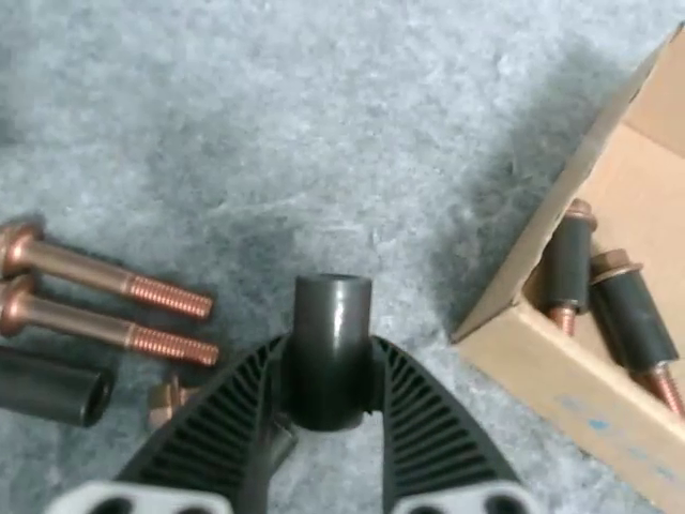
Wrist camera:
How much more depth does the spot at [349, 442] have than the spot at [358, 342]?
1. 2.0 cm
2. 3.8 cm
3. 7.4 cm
2
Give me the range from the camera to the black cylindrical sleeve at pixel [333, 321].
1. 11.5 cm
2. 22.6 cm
1
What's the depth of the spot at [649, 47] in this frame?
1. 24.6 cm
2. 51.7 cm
1
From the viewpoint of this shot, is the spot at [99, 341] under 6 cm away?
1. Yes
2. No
2
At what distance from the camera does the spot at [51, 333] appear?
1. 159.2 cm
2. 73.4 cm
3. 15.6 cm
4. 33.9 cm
3
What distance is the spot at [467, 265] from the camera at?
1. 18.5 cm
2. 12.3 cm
1
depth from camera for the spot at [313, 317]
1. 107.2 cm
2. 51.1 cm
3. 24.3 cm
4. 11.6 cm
4
